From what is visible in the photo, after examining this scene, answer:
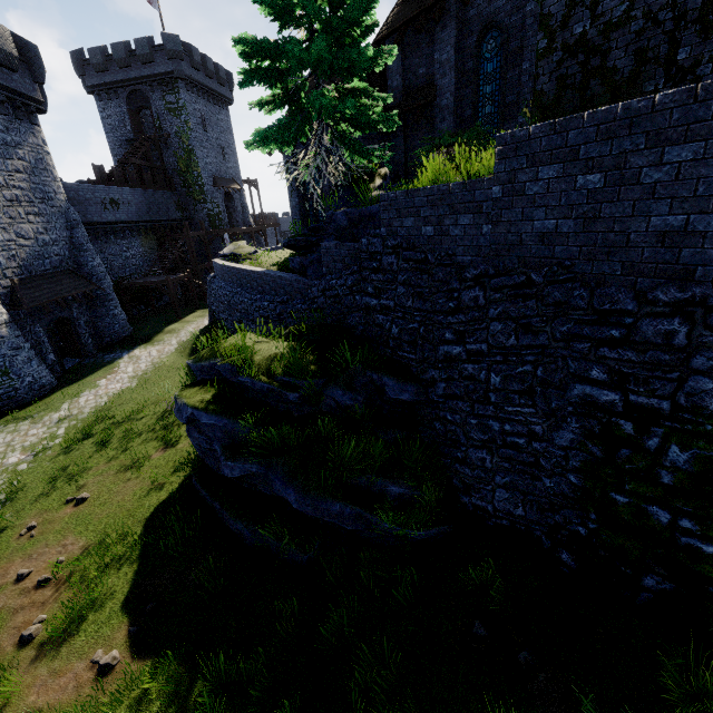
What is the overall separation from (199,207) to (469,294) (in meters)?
40.2

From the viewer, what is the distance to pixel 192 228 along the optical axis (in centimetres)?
3981

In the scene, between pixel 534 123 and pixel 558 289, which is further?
pixel 534 123

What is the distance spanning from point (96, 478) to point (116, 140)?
4121cm

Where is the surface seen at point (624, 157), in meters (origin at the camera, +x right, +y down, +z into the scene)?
(3.35, -2.49, 4.46)

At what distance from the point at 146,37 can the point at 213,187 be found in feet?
42.8

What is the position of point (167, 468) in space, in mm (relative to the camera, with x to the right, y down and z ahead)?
(-5947, 3526, 11227)

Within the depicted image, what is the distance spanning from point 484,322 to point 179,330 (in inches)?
947

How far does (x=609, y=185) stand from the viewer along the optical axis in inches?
183

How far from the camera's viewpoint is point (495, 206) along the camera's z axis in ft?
19.8

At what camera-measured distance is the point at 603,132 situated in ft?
15.0

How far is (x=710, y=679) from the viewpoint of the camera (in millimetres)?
4082

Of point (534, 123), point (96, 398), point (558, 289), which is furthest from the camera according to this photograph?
point (96, 398)

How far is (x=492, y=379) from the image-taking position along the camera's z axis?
6.55 m

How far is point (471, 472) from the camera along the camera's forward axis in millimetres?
7066

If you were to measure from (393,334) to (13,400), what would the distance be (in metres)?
18.6

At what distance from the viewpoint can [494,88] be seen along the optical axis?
1284cm

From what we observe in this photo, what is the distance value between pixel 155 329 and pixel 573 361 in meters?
26.8

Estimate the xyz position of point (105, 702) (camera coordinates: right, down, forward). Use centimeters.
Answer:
(-395, 544, 561)

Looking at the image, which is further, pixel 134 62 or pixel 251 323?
pixel 134 62

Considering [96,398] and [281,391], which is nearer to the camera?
[281,391]

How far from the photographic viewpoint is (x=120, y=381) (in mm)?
18172

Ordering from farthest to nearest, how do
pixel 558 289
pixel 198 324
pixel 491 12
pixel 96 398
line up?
pixel 198 324 > pixel 96 398 > pixel 491 12 > pixel 558 289
